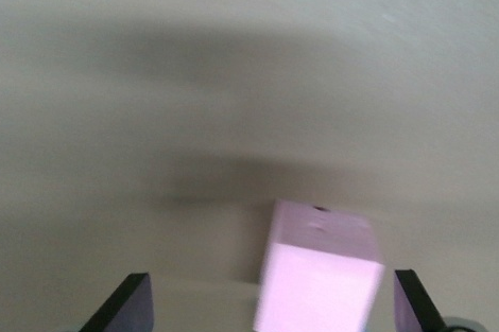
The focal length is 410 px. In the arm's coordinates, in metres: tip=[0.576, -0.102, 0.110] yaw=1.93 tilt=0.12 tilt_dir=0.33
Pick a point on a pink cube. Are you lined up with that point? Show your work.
Pink cube: at (323, 268)
Where the gripper would land: (283, 176)
Gap right in the picture ≈ 0.023 m
Gap up in the picture ≈ -0.032 m
Picture right, in the arm's axes = (cos(yaw), sin(yaw)) = (cos(1.93), sin(1.93)) = (-0.352, 0.936)
Picture up, in the arm's axes = (-sin(yaw), cos(yaw)) = (-0.936, -0.352)
Move = gap right × picture right + gap up × picture up = 0.023 × (-0.352, 0.936) + (-0.032) × (-0.936, -0.352) = (0.022, 0.033) m
New position = tip + move = (0.576, -0.102) + (0.022, 0.033) = (0.598, -0.069) m
Length of the move = √(0.022² + 0.033²) = 0.040 m
Lined up (within 0.02 m)? 0.040 ≥ 0.02, so no
